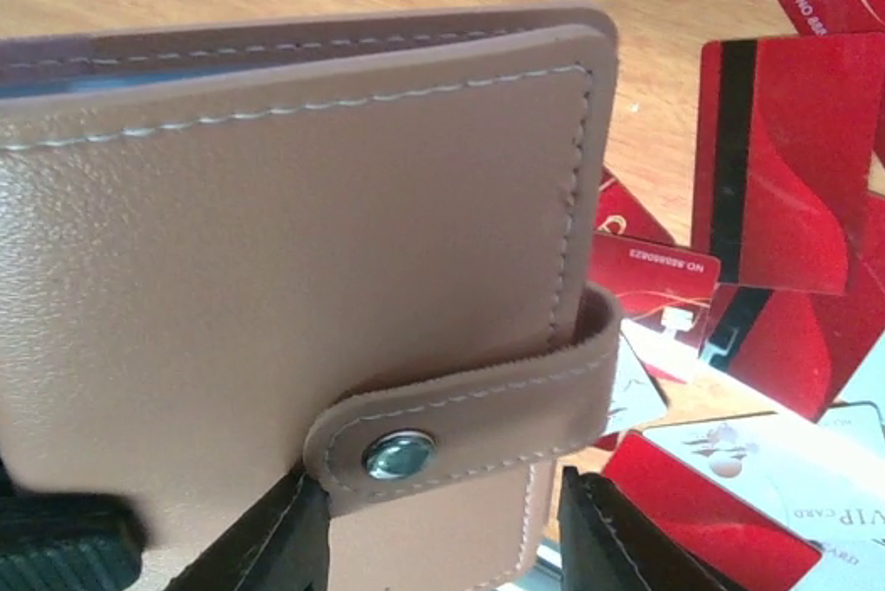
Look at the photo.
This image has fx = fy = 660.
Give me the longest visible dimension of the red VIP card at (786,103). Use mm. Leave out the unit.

85

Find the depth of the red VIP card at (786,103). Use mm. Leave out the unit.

218

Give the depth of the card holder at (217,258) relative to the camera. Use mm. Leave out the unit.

69

